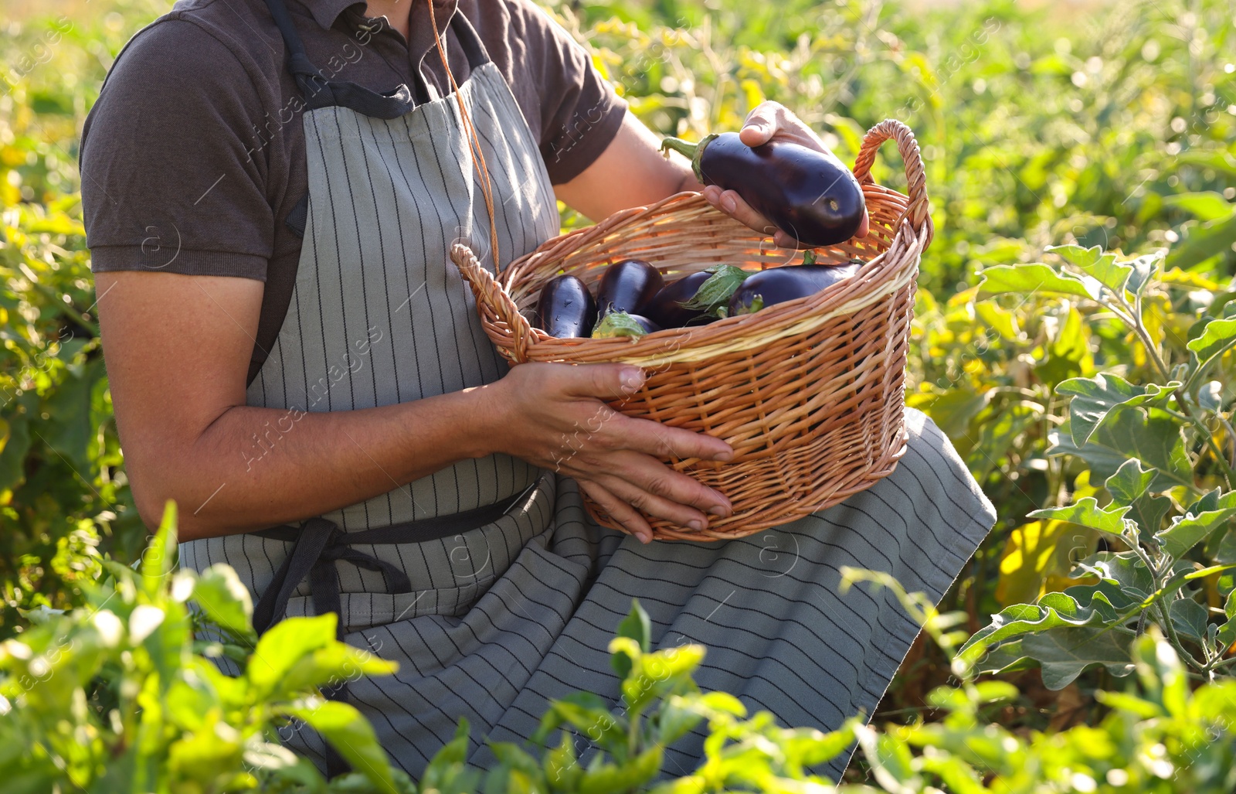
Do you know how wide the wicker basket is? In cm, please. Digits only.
31.6
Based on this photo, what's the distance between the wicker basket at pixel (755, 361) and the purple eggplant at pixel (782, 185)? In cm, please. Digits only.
23.9
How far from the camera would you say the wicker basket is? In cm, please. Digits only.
107.0
